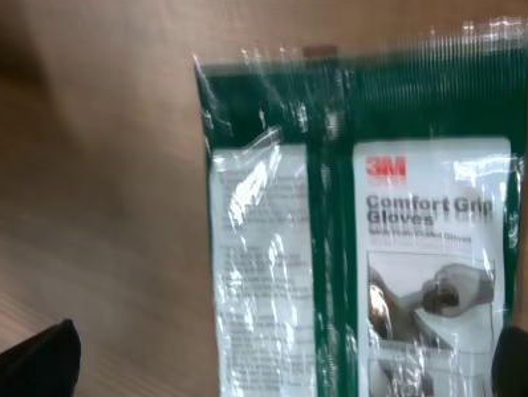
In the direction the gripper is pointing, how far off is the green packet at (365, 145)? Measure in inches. Around 4.0 in forward.
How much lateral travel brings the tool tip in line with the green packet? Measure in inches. 1.3 in to the right to line up with the green packet.
